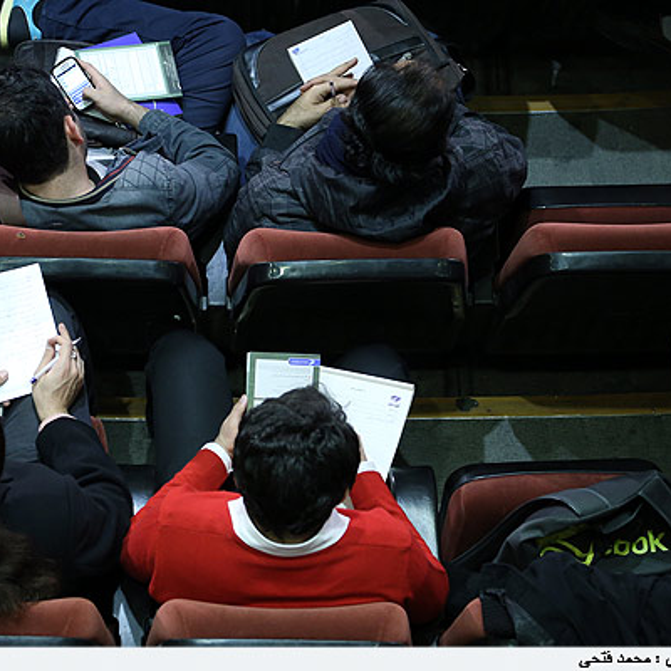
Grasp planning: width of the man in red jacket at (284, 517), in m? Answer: 0.476 m.
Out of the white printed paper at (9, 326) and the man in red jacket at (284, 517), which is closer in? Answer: The man in red jacket.
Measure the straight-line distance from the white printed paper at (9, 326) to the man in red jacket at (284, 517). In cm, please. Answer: 76.6 cm.
